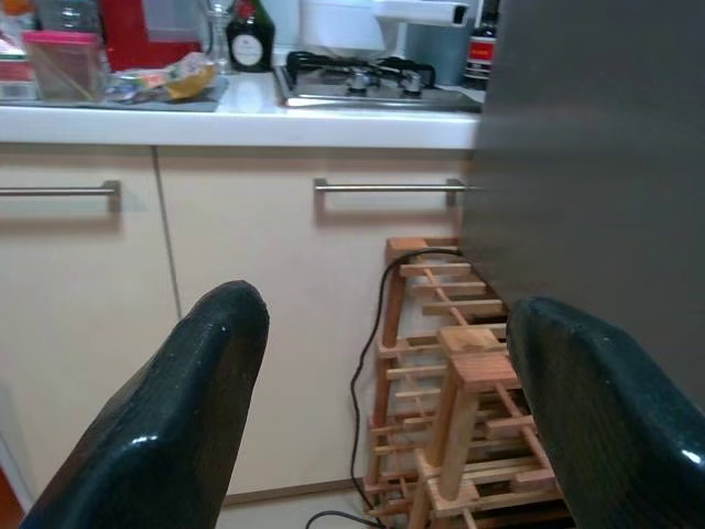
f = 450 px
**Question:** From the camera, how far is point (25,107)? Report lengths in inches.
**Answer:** 17.6

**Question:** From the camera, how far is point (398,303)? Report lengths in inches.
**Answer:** 24.0

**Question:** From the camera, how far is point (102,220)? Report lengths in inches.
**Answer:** 20.7

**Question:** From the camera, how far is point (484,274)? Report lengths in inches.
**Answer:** 20.1

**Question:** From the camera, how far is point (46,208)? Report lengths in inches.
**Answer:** 19.9

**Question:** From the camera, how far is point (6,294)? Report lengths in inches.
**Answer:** 21.6

